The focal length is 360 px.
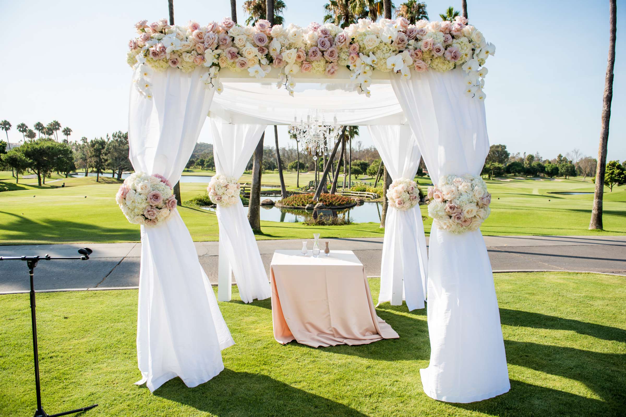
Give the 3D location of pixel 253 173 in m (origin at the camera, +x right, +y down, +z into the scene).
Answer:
(-1.90, -1.12, 11.61)

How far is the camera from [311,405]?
3.15m

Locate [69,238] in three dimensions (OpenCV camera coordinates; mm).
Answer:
(-6874, 851, 10266)

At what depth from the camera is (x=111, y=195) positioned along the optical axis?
2341 centimetres

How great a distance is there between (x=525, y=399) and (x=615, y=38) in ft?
43.7

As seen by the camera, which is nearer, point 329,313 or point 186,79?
point 186,79

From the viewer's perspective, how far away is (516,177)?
2307 inches

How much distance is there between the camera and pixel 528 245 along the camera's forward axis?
984 centimetres

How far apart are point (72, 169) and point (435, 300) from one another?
48.6 meters

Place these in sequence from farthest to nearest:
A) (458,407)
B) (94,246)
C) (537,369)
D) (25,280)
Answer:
(94,246)
(25,280)
(537,369)
(458,407)

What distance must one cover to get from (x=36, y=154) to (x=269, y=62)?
42.3 m

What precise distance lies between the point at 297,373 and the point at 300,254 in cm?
166

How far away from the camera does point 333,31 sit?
353cm

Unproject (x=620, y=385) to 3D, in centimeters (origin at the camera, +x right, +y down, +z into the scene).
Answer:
(293, 168, 345)

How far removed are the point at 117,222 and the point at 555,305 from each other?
45.9 ft

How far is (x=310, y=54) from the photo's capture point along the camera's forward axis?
348 cm

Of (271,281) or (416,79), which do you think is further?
(271,281)

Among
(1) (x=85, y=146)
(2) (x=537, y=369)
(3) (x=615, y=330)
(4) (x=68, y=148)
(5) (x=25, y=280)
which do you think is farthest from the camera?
(1) (x=85, y=146)

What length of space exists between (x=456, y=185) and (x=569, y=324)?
3.12 meters

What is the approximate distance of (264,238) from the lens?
34.9ft

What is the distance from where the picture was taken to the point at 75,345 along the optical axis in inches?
161

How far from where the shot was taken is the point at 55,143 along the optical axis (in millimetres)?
38469
